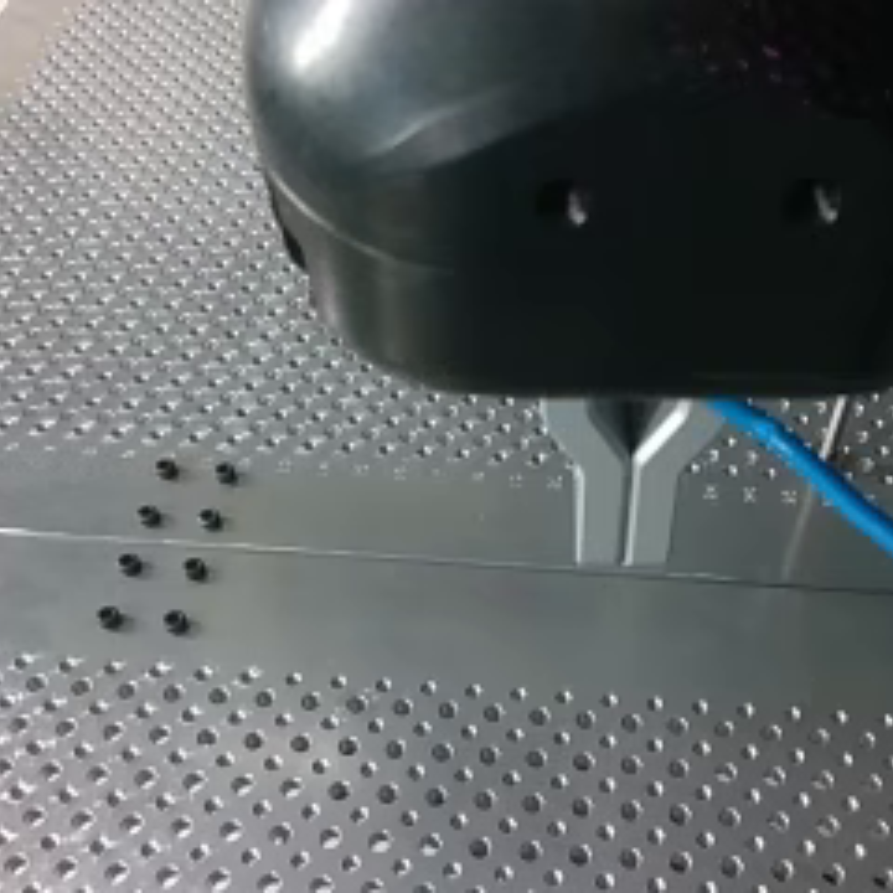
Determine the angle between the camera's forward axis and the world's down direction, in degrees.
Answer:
42
